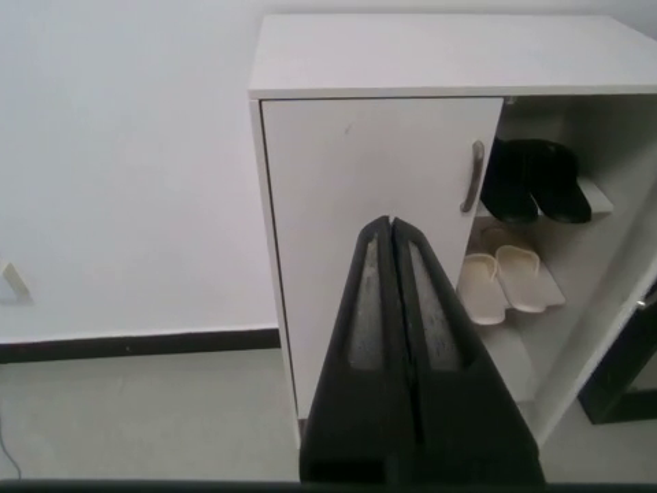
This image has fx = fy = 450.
Find the depth of the black slippers at <541, 181>. Answer in mm. Roughly is fine.
712 millimetres or so.
I'd like the distance from the camera to pixel <256, 370>. Answer in mm. Roughly is fine.
I'd estimate 1137 millimetres.
Say the depth of pixel <123, 85>. Answer in mm. Roughly is fine.
741 millimetres.
Need to know if pixel <293, 159> is further from the camera than pixel <617, 229>. Yes or no?
no
Of pixel <390, 154> and pixel <581, 292>, which is a longer way from the camera?
Pixel <581, 292>, it's more distant.
